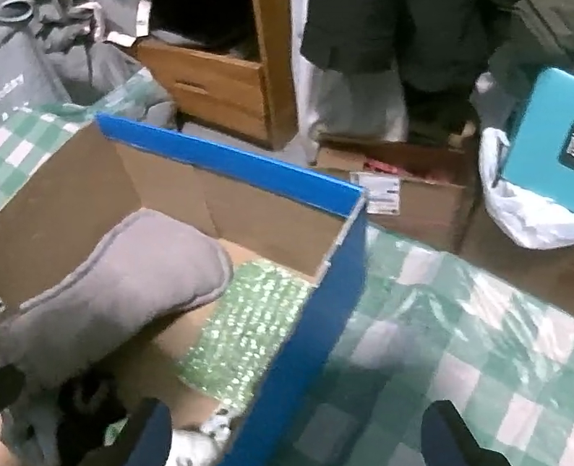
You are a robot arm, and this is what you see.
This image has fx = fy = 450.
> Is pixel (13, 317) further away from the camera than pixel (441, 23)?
no
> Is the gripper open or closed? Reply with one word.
Open
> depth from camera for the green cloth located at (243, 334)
29.4 centimetres
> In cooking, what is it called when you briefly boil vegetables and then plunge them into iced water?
Blanching
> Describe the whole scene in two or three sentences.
An open box with a brown inside and blue outside stands on a green and white checked cloth, holding a padded grey item, a patterned green item and some dark and white things. Behind it are wooden furniture, a brown cardboard box with a white label and some dark hanging fabric. Something turquoise is at the right edge, and dark gripper tips show at the bottom.
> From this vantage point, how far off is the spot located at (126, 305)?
27.8 centimetres
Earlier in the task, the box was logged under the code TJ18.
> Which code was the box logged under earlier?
The box was logged under the code TJ18.
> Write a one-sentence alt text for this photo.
An open cardboard box with blue outer sides holds a soft grey item and other things on a checked cloth.
